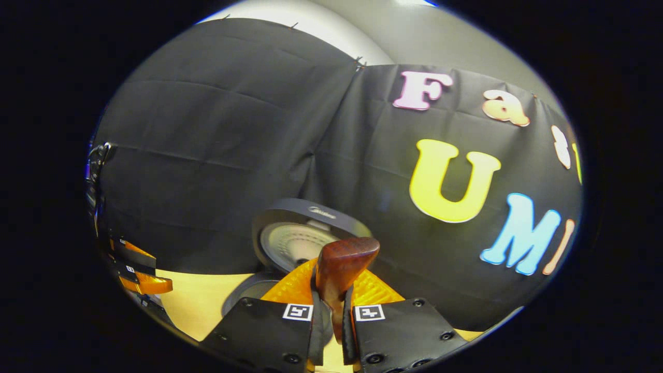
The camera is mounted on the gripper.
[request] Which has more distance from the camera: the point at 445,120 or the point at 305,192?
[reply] point at 305,192
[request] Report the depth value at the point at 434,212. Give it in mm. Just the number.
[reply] 465
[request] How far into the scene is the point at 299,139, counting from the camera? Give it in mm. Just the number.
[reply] 793
